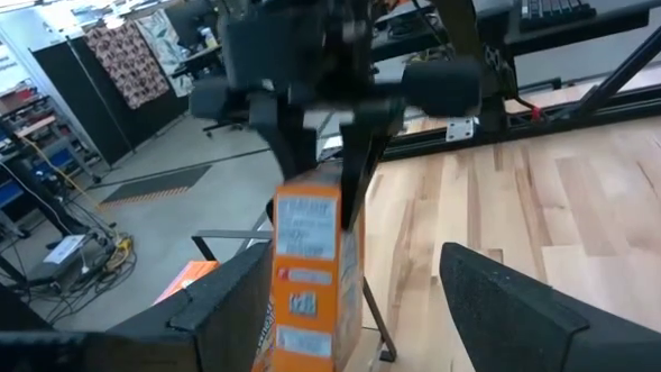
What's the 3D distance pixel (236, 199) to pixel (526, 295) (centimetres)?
It's about 297.6 centimetres.
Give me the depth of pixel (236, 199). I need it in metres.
2.935 metres or so.
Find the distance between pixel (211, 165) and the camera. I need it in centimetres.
Looks like 378.2 centimetres.
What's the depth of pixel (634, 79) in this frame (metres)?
Depth: 0.671 metres.
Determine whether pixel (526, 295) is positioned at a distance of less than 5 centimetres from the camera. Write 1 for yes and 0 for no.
0
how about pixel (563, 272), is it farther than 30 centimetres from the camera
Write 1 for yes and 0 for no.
1
